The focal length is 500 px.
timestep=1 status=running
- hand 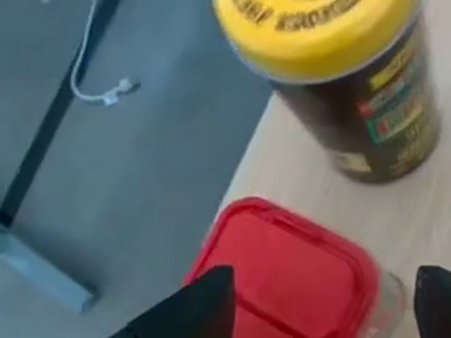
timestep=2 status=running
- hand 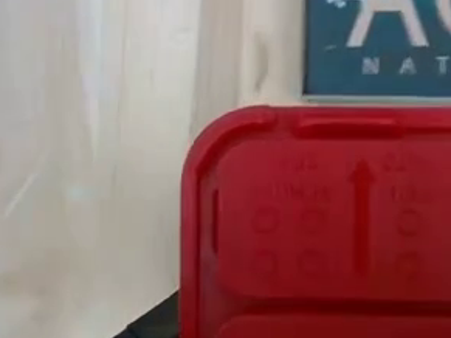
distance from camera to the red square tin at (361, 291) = 7 cm
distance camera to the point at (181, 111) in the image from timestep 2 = 15 cm
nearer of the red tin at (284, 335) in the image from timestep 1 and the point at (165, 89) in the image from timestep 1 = the red tin at (284, 335) in the image from timestep 1
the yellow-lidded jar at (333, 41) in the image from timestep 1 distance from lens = 11 cm
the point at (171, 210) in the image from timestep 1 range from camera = 123 cm
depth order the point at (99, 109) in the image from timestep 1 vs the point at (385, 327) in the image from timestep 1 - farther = the point at (99, 109) in the image from timestep 1
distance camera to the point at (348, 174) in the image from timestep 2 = 7 cm
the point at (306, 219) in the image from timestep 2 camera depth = 7 cm
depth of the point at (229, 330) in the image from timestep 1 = 9 cm
